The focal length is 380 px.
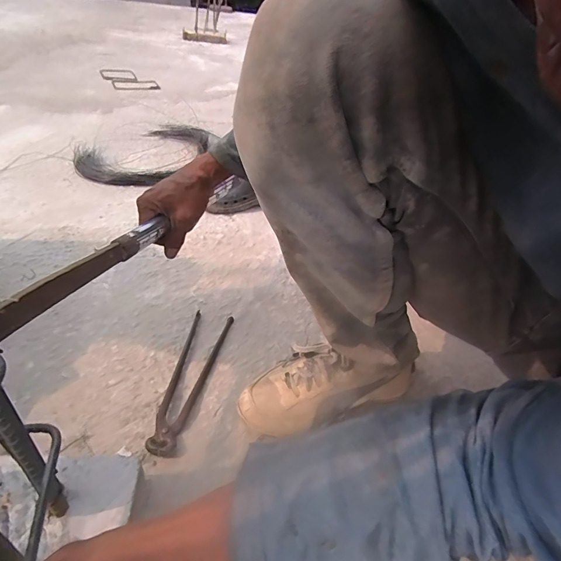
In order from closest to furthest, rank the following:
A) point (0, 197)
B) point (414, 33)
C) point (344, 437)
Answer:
point (414, 33) → point (344, 437) → point (0, 197)

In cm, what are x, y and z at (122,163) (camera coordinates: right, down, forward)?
(-46.6, -34.6, 110.7)

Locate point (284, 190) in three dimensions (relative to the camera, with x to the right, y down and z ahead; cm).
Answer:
(0.2, -5.9, 24.3)

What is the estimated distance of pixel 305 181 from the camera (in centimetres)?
22.3

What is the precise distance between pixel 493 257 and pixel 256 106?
0.220 m

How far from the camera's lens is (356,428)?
0.821ft

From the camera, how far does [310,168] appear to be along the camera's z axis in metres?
0.216

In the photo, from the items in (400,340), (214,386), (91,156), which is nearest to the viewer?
(400,340)

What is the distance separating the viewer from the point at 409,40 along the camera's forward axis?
173mm

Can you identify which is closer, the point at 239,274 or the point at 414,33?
the point at 414,33

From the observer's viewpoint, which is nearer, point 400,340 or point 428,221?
point 428,221

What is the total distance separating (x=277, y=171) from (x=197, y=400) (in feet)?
1.237

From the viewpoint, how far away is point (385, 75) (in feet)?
0.573

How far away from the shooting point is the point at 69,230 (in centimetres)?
82.2

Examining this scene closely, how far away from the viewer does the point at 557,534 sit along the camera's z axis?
173 millimetres

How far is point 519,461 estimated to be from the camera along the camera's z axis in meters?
0.179

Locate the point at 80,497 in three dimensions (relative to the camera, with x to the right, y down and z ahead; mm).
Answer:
(-184, 200, 346)

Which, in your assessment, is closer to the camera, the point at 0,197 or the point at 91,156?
the point at 0,197

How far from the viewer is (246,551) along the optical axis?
20.7 cm

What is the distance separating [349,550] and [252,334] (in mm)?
424

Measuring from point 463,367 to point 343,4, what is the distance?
0.569 metres

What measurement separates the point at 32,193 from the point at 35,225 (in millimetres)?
174

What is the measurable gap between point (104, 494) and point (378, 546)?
26.7cm
